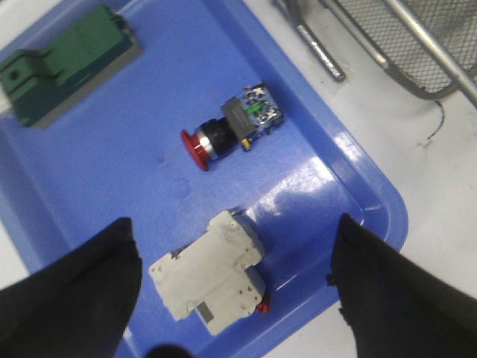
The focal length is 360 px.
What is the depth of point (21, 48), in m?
0.315
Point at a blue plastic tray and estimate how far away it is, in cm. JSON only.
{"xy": [112, 160], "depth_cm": 31.9}
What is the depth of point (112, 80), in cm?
32.9
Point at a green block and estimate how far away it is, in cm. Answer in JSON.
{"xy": [43, 81], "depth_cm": 29.1}
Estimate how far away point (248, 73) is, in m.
0.307
